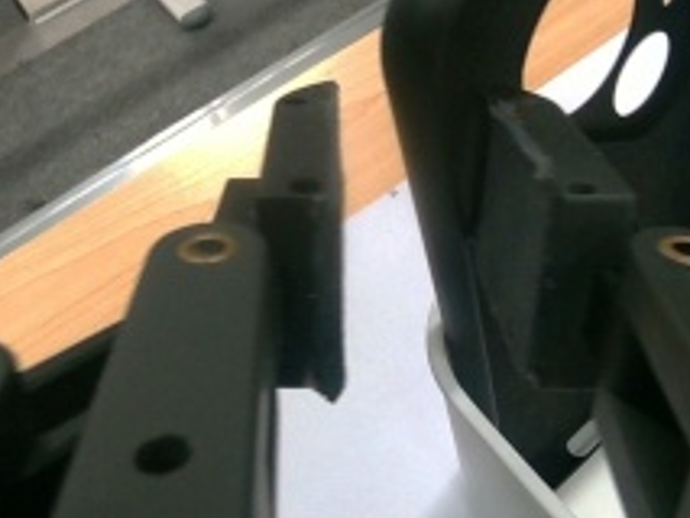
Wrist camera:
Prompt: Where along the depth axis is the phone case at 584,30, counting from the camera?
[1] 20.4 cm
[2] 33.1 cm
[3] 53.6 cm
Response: [2] 33.1 cm

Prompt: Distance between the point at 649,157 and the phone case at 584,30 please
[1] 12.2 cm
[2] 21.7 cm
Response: [2] 21.7 cm

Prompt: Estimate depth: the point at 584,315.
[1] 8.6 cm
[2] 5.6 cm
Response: [1] 8.6 cm

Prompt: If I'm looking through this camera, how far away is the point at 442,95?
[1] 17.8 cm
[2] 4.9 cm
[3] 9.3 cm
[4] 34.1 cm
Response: [3] 9.3 cm

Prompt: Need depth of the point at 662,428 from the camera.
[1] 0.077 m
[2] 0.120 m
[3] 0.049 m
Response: [1] 0.077 m

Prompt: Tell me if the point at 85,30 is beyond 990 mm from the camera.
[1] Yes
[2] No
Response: [1] Yes

